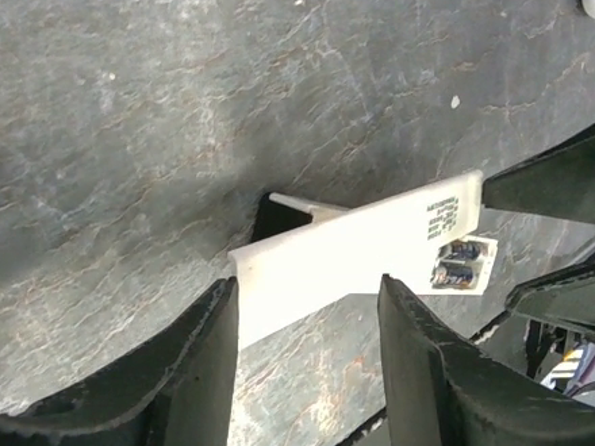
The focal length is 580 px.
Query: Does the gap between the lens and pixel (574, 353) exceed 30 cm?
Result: Yes
